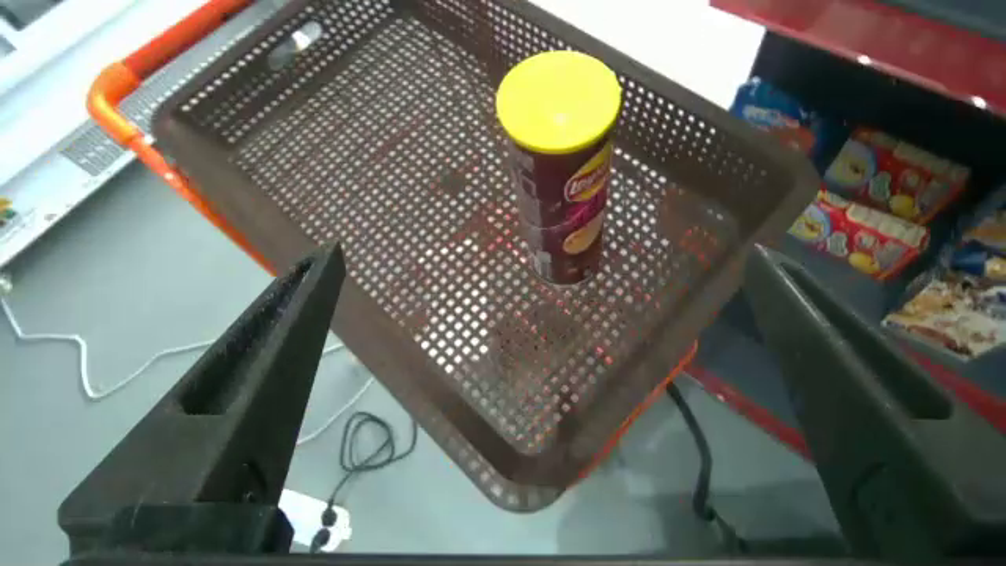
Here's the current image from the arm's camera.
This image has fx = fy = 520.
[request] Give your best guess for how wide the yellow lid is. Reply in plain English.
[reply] About 7.0 centimeters.
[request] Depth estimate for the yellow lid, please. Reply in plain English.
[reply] Roughly 29.7 centimeters.
